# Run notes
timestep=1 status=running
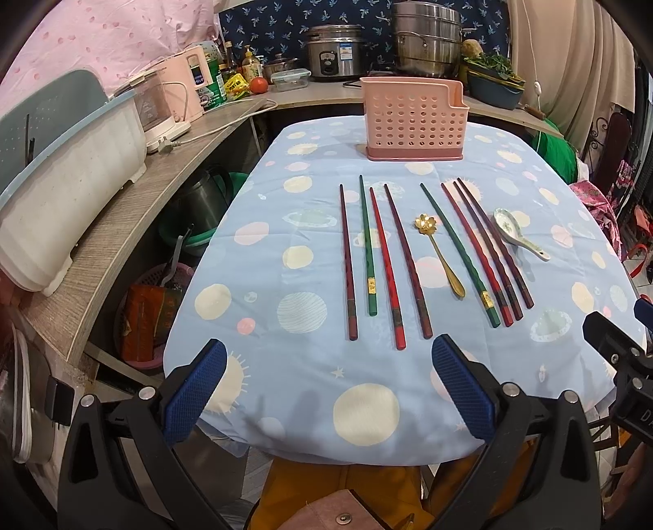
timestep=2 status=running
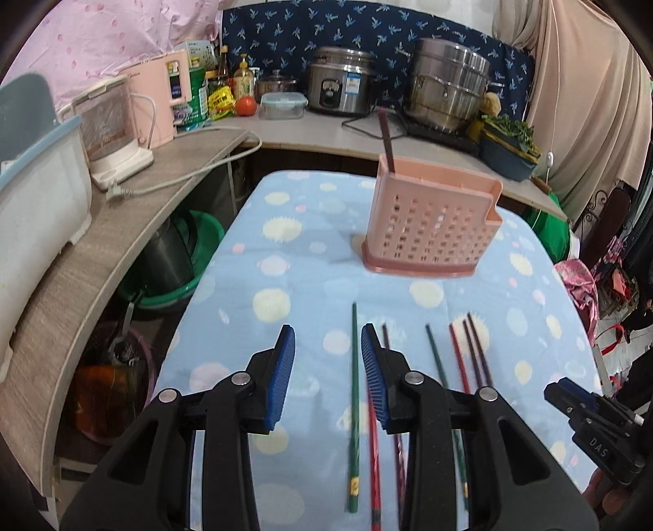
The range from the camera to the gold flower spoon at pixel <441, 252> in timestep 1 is 26.7 cm.
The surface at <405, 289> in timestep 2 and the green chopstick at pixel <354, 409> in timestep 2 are 17.4 cm apart.
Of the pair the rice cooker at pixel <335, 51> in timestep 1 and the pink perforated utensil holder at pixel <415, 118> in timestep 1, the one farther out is the rice cooker.
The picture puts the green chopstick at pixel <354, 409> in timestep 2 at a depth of 21.8 cm.
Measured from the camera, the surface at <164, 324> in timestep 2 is 52.9 cm away.
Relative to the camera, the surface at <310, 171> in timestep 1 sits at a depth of 41.0 cm.
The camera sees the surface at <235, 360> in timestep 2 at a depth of 24.2 cm.
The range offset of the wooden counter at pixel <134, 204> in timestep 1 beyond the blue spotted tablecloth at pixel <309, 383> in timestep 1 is 11.7 cm.
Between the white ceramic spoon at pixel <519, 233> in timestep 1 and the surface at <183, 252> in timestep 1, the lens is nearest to the white ceramic spoon at pixel <519, 233> in timestep 1.
